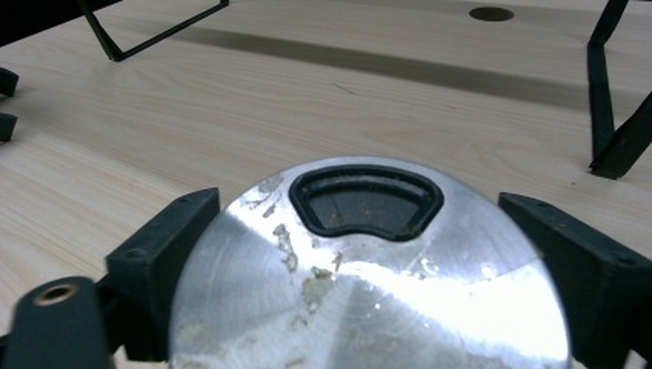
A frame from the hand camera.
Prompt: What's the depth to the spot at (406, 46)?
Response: In camera coordinates, the spot at (406, 46) has a depth of 35 centimetres.

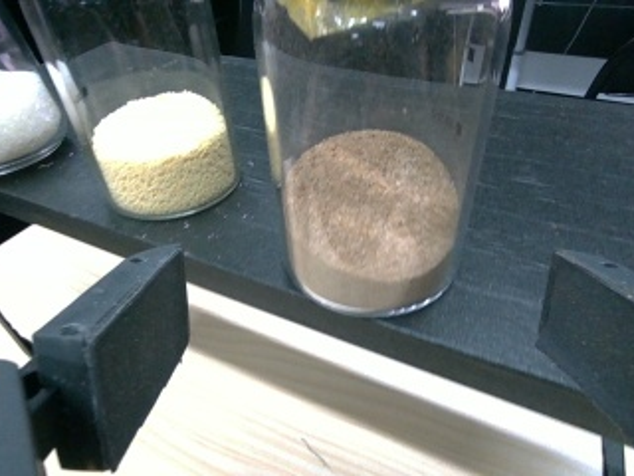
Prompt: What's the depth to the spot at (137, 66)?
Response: In camera coordinates, the spot at (137, 66) has a depth of 14 centimetres.

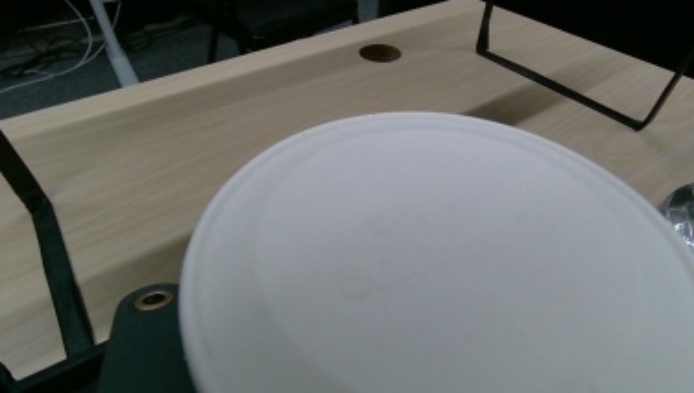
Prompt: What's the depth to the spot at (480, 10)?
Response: In camera coordinates, the spot at (480, 10) has a depth of 58 centimetres.

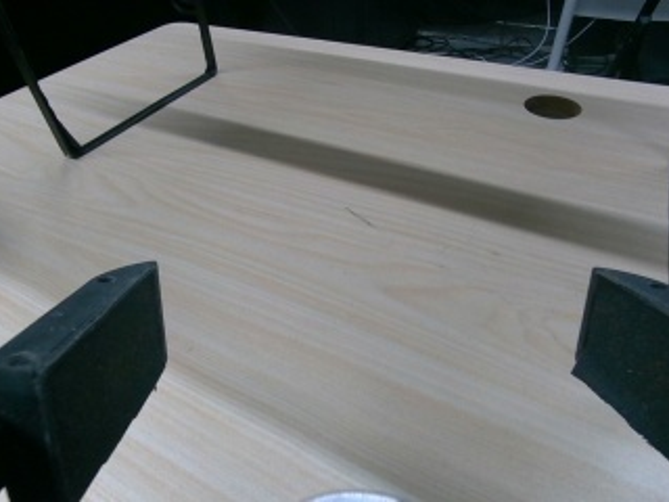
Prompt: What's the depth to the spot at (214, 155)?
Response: In camera coordinates, the spot at (214, 155) has a depth of 39 centimetres.

